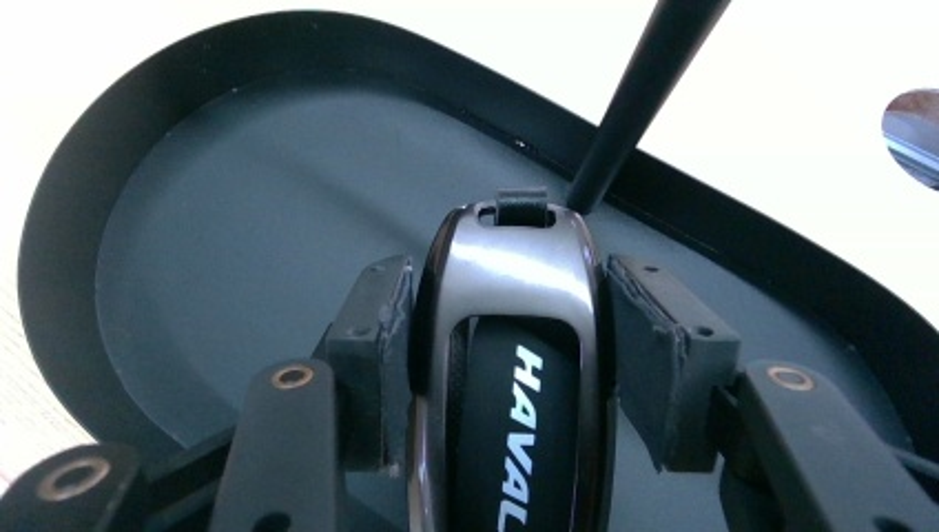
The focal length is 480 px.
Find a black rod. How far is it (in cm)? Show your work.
Pixel: (647, 100)
Opposite edges: (619, 85), (658, 110)
Size in pixels = √((658 − 619)² + (110 − 85)²) = 46 px
Actual size ≈ 1.1 cm
Depth = focal length × actual size / size in pixels = 480 × 1.1 / 46 = 11.5 cm
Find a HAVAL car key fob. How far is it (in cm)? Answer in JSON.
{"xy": [510, 366], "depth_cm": 8.5}
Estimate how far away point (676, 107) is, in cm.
19.4
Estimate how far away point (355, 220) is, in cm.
17.5
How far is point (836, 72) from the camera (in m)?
0.201
